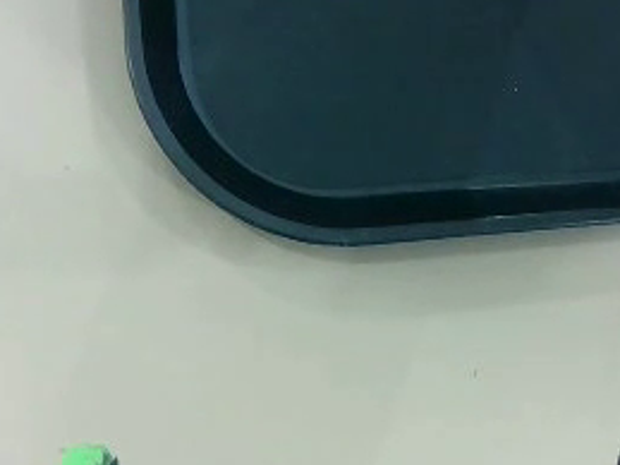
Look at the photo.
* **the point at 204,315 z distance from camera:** 24.6 centimeters
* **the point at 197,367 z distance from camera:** 24.4 centimeters
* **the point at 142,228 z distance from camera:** 24.4 centimeters
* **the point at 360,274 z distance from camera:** 25.4 centimeters
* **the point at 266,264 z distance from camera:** 25.0 centimeters
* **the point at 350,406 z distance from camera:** 25.0 centimeters
